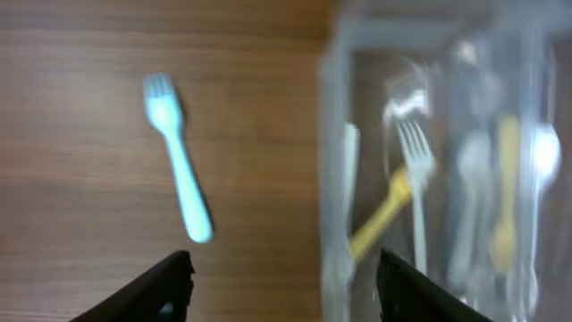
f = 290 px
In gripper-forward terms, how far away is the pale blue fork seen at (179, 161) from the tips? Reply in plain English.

To be level with the pale blue fork seen at (179, 161), the gripper must still advance 168 mm.

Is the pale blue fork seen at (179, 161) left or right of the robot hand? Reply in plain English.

In this image, the pale blue fork seen at (179, 161) sits on the gripper's left.

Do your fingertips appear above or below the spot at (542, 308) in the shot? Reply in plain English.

The fingertips appear above the spot at (542, 308) in the shot.

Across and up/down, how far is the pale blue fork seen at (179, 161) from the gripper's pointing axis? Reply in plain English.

In the gripper's own frame, pointing the fingers straight at the pale blue fork seen at (179, 161) calls for a shift of 98 mm to the left and 44 mm down.

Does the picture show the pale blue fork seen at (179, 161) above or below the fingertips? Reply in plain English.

In the picture, the pale blue fork seen at (179, 161) is above the fingertips.

